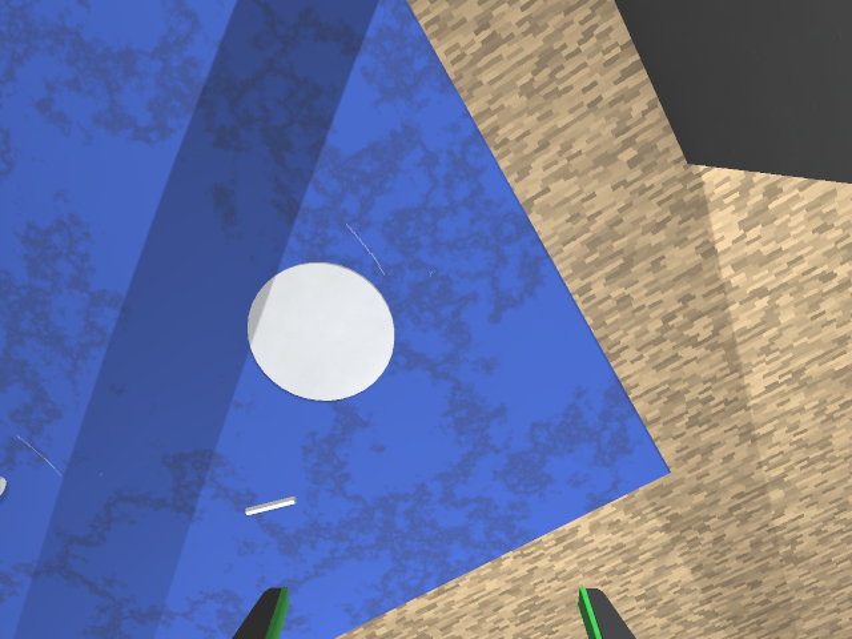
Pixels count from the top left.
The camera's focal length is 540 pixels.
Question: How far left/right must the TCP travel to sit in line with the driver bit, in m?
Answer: Left by 0.118 m.

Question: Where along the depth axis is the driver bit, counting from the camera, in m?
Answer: About 0.400 m.

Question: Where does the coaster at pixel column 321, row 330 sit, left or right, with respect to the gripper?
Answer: Left.

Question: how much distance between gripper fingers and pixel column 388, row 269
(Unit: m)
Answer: About 0.246 m.

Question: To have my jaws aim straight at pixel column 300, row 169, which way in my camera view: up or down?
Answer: Up.

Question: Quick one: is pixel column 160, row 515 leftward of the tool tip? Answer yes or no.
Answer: Yes.

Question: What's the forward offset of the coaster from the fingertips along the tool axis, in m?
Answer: About 0.239 m.

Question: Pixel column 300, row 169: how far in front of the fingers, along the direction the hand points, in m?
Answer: About 0.244 m.

